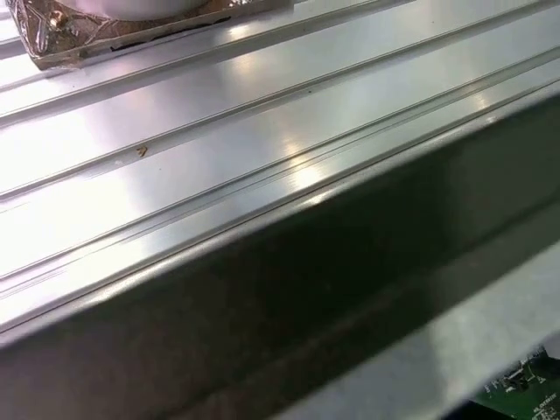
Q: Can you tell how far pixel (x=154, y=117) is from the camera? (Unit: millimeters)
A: 199 mm
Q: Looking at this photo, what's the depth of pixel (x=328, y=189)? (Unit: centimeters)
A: 20.8 cm
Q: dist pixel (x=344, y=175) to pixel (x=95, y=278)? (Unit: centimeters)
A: 15.0 cm
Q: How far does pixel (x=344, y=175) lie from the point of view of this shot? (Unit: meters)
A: 0.212 m
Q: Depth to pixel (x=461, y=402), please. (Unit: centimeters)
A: 18.8 cm
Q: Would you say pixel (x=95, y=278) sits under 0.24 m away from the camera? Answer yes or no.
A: Yes
